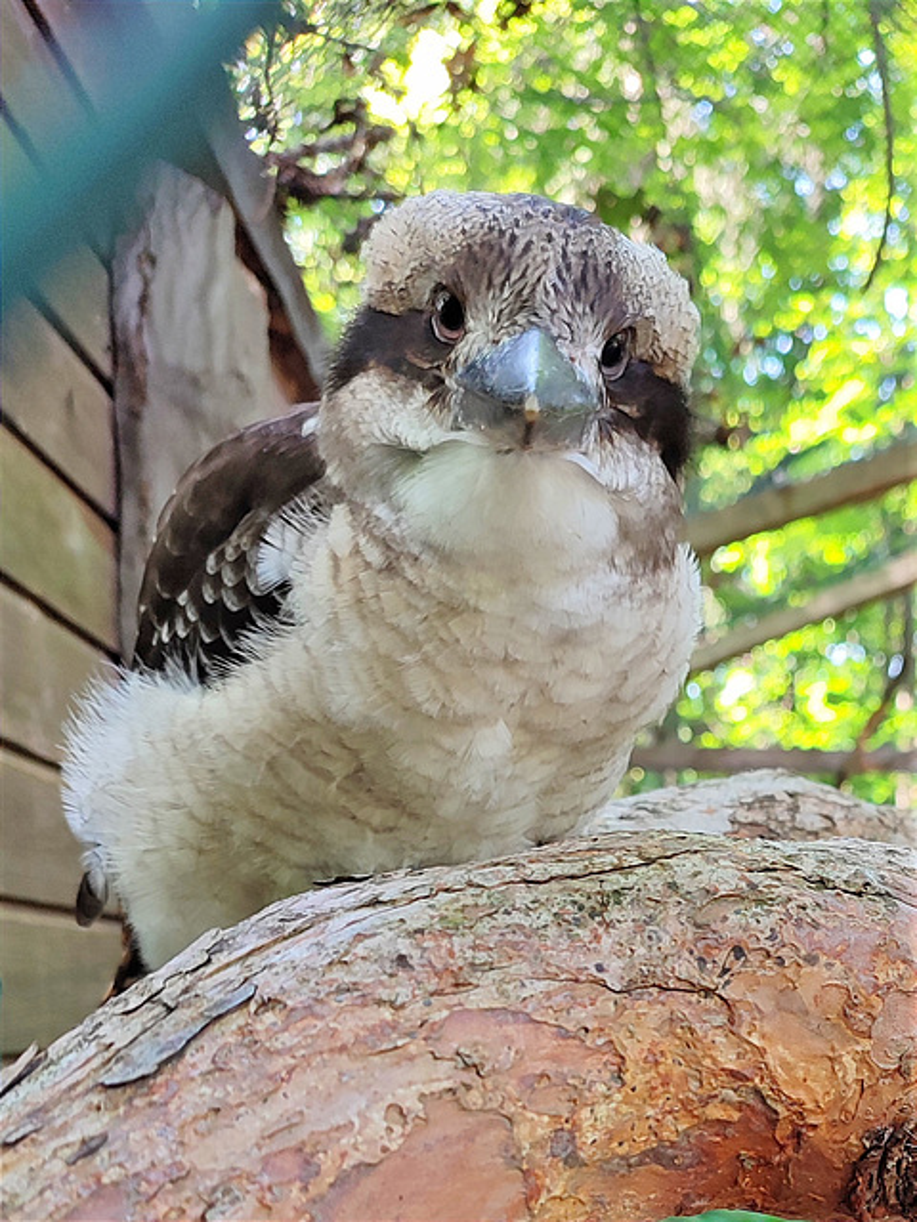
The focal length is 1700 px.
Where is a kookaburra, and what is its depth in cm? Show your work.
Position in the image: (409, 581)
Opposite edges: (146, 959), (650, 249)
Span in the image = √((650 - 146)² + (959 - 249)²) = 871 px
Real span ≈ 25.0 cm
Depth = focal length × real span / span in the image = 1700 × 25.0 / 871 = 48.8 cm
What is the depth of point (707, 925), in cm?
40.1
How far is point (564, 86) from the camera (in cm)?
48.4
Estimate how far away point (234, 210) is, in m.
0.490
